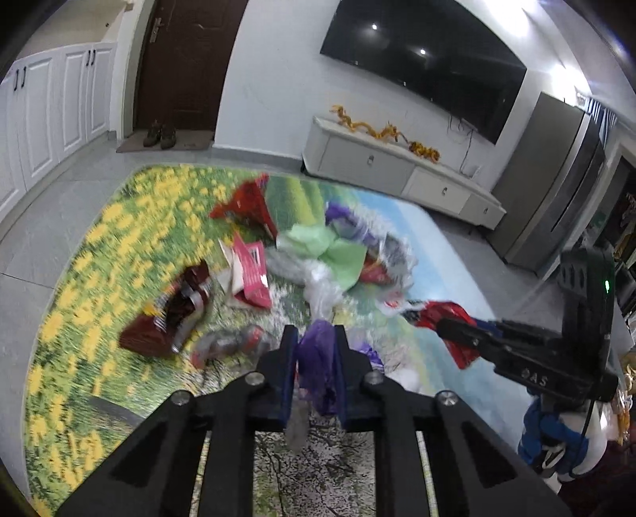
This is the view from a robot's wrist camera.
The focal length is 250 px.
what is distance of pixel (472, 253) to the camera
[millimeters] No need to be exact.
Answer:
1603 mm
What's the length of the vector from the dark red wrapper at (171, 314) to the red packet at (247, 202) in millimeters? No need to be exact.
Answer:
131 mm
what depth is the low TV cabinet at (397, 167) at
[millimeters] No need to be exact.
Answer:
1355 mm
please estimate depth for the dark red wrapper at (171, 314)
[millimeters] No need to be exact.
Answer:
155 mm
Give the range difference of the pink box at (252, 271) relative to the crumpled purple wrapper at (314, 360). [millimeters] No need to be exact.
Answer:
99 mm
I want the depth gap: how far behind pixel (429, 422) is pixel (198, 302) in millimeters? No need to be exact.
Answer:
117 mm
